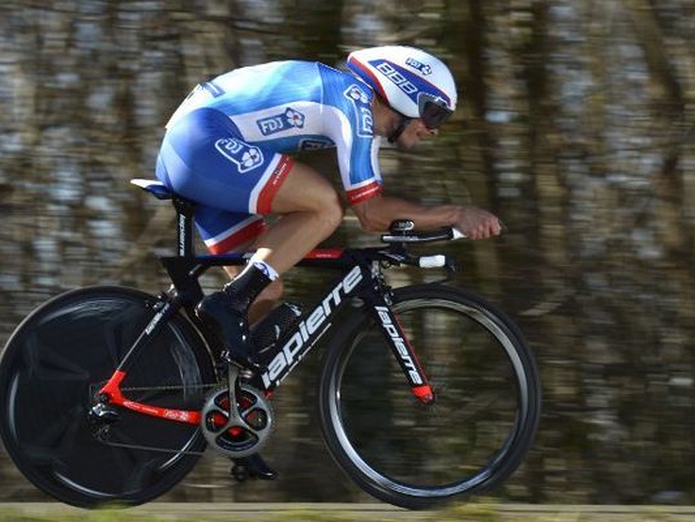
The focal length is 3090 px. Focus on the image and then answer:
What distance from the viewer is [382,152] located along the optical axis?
13703 millimetres

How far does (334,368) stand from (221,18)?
95.7 inches

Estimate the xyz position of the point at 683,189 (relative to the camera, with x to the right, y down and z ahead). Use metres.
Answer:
(1.50, -0.32, 13.78)

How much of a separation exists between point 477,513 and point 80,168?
3.78m

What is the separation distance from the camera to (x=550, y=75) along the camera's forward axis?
13614mm

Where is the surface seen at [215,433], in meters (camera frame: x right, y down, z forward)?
(-0.49, 0.65, 11.56)

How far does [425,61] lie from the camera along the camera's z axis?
38.2 ft

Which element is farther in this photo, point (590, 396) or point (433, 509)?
point (590, 396)

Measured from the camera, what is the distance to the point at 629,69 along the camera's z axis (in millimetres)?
13645

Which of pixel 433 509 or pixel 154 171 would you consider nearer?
pixel 433 509

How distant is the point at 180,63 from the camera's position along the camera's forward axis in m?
13.8

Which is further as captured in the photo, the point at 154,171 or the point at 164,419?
the point at 154,171

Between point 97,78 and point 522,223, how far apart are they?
2020 millimetres

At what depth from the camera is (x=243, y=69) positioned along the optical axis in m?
11.7

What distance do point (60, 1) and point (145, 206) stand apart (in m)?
1.01

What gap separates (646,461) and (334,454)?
103 inches

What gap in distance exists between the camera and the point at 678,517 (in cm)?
1118

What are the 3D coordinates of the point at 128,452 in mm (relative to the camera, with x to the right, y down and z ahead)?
(-841, 734, 11862)

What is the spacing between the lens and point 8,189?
556 inches

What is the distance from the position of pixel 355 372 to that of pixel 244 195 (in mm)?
1521

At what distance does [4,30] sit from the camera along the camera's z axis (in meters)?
14.0
